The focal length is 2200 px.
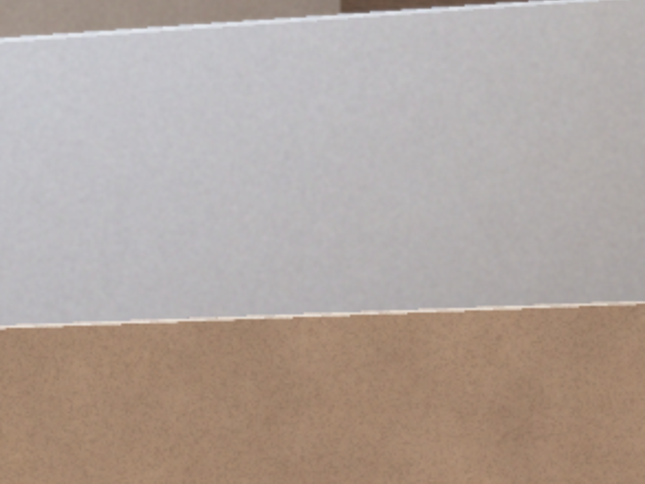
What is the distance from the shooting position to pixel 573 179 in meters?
1.457

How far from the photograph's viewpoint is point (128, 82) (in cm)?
132.2

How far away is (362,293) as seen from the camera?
1411 millimetres

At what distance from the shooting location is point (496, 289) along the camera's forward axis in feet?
4.757

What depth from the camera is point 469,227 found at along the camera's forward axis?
1433mm

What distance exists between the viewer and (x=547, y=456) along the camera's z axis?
858mm

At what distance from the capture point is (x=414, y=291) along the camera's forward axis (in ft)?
4.679

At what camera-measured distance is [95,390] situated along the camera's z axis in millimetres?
842

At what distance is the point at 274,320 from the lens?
2.755ft
